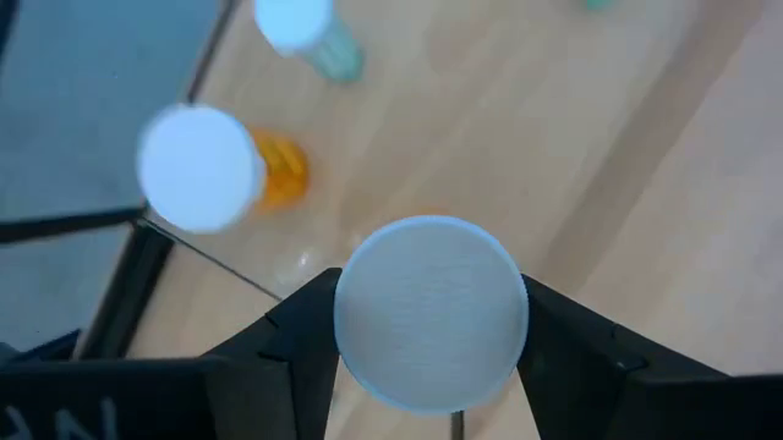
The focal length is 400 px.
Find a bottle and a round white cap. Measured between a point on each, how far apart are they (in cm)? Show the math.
Bottle: pixel (302, 28), depth ≈ 13.4 cm
Round white cap: pixel (200, 166), depth ≈ 14.0 cm
Offset in the image plane ≈ 6.0 cm
Depth offset = 14.0 − 13.4 = 0.6 cm
Distance = √(offset in the image plane² + depth offset²) = √(6.0² + 0.6²) = 6.0 cm
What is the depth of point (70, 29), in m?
1.188
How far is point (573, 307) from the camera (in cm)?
8.0
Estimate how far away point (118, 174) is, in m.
1.226
